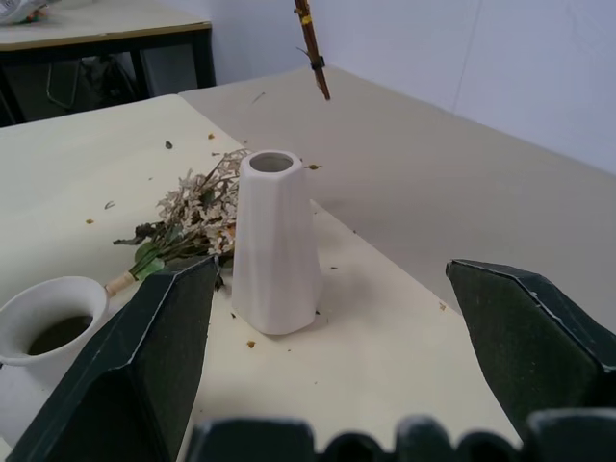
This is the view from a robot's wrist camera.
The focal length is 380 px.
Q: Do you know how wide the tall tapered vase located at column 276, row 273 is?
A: roughly 6.0 cm
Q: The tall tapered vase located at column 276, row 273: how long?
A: roughly 14.4 cm
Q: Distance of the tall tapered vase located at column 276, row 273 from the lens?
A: roughly 27.9 cm
